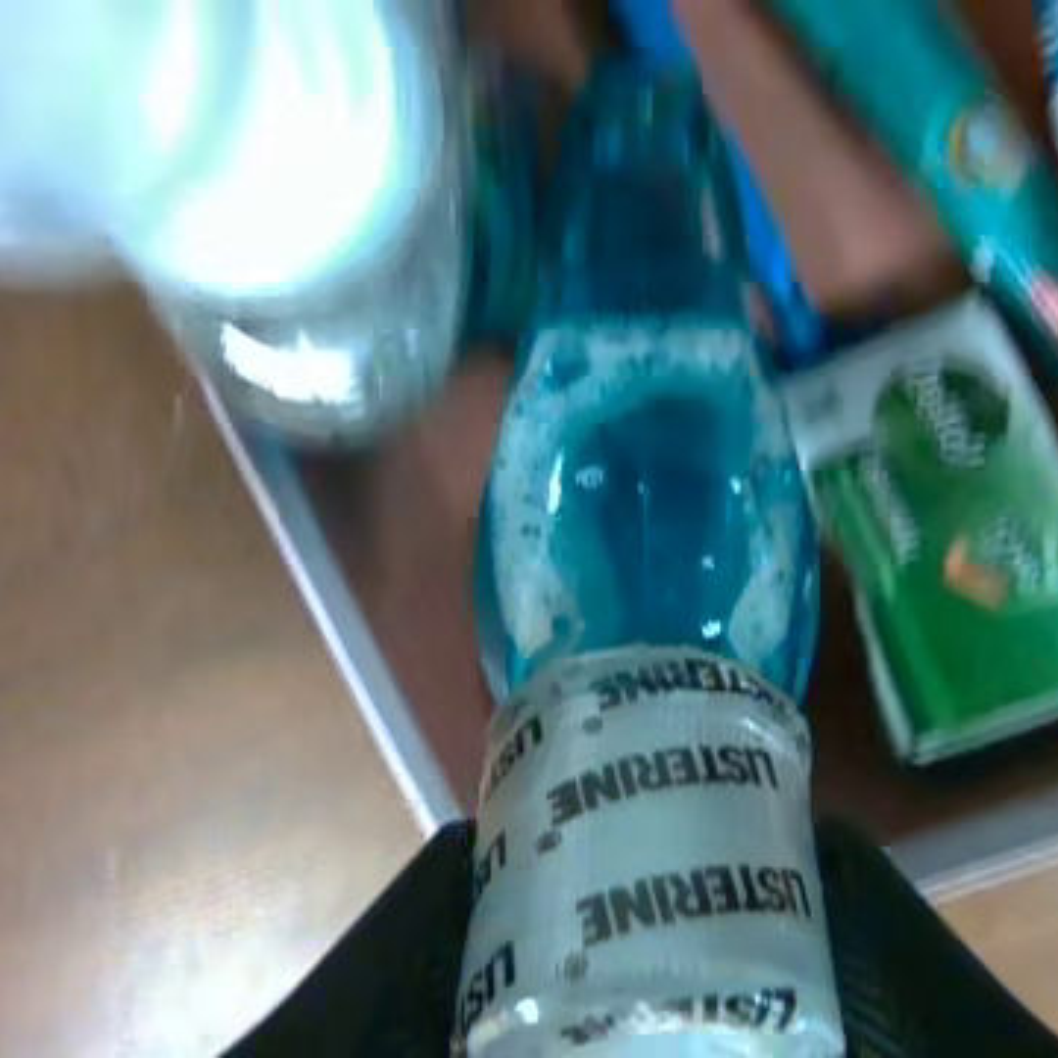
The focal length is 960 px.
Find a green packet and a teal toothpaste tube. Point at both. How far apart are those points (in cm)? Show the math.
Green packet: at (1018, 618), depth ≈ 18.6 cm
Teal toothpaste tube: at (900, 63), depth ≈ 20.8 cm
Difference across the image ≈ 12.1 cm
Depth difference = 20.8 − 18.6 = 2.2 cm
Distance = √(difference across the image² + depth difference²) = √(12.1² + 2.2²) = 12.3 cm
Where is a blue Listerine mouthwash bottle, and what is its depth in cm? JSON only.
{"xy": [645, 930], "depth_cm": 6.7}
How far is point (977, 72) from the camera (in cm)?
21.0
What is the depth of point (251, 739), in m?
0.259
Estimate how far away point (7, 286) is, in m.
0.229
